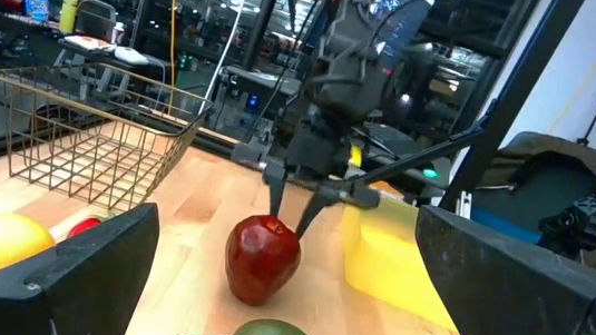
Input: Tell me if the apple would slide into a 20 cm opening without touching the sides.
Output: Yes
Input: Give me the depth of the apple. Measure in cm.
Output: Roughly 33.5 cm.
